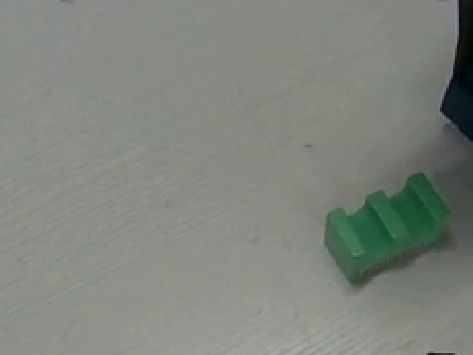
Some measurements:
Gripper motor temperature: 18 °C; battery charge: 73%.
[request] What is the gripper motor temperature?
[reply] The gripper motor temperature is 18 °C.
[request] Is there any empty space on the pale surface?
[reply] Yes, most of the pale surface is empty.
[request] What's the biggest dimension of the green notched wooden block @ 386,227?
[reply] At full length, the green notched wooden block @ 386,227 measures close to 65 millimeters.
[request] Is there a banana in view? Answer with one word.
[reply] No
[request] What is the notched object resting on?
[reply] On a pale, flat surface.
